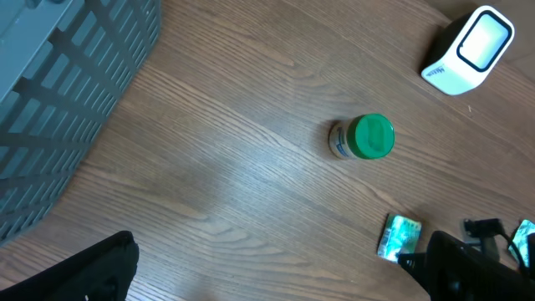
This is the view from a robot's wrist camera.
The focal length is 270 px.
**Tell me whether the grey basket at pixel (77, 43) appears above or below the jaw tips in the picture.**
above

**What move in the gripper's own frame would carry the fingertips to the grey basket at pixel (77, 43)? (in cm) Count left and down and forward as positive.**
13.5, -5.7, 13.4

